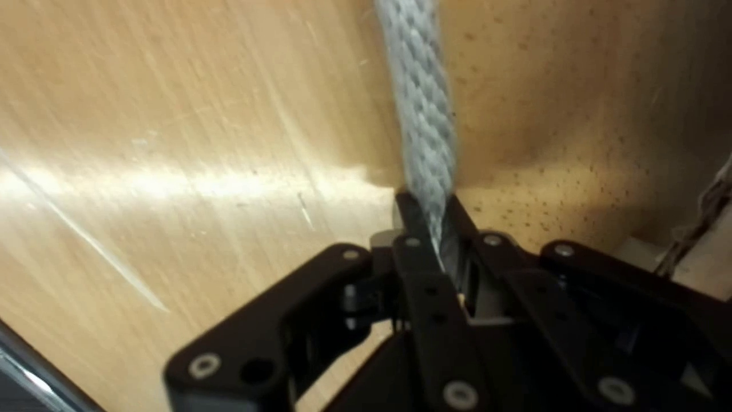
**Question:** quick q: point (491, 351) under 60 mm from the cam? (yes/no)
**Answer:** no

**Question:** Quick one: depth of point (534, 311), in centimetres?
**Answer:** 8.9 cm

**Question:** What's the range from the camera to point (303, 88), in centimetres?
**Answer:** 13.9 cm

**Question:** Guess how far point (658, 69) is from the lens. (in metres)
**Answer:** 0.139 m

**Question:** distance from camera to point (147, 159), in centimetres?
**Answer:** 15.0 cm

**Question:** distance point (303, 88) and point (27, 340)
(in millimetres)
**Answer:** 183 mm

